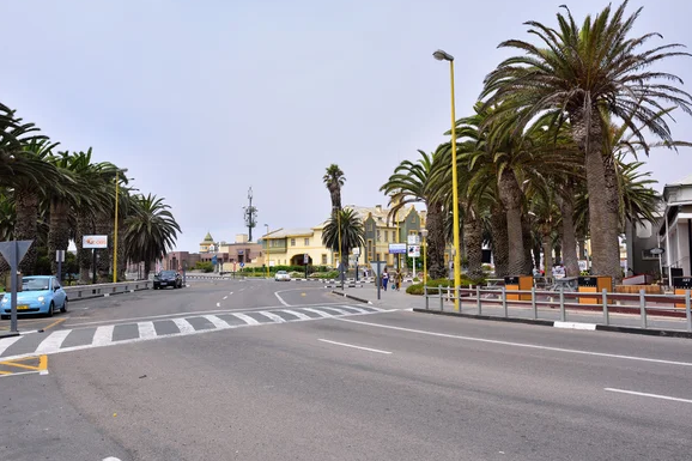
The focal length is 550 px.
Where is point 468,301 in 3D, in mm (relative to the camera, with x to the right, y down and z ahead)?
(5040, 2902, 22531)

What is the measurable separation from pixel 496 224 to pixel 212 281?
168ft

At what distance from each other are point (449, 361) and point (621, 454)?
215 inches

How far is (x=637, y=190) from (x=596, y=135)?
953 inches

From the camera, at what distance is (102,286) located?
1646 inches

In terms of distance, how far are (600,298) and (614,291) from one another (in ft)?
4.97

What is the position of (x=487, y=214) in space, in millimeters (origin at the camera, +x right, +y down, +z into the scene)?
(16463, -1800, 63684)

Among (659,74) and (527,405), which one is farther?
(659,74)

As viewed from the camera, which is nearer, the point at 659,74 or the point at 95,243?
the point at 659,74

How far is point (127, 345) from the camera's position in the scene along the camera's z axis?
517 inches

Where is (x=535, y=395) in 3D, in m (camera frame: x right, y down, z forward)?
(2.58, 2.25, 7.46)

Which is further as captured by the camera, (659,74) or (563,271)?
(563,271)

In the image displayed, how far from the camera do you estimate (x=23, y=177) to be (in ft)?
111

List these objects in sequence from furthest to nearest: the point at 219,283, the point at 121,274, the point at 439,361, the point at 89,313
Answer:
the point at 219,283 > the point at 121,274 > the point at 89,313 > the point at 439,361

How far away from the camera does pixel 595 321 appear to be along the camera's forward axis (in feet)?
55.6

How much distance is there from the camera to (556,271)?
113 ft

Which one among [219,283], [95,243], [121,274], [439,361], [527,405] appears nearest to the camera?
[527,405]

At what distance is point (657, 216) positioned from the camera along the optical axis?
50971mm

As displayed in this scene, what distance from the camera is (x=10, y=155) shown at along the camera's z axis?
3202 cm

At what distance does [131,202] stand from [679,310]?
5474 centimetres

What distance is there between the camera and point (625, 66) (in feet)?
71.8

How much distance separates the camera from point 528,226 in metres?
39.7

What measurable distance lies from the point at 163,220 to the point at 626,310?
61556 mm
